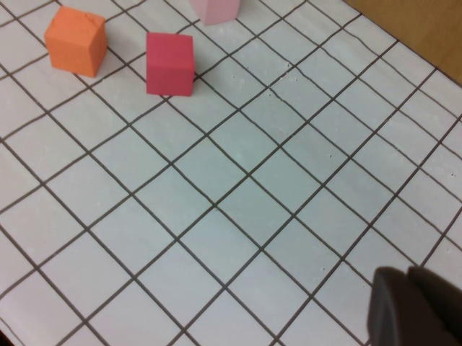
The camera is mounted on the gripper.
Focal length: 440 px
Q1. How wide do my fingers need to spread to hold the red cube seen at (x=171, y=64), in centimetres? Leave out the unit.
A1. 3.7

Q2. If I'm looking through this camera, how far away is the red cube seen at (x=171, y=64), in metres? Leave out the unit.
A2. 0.346

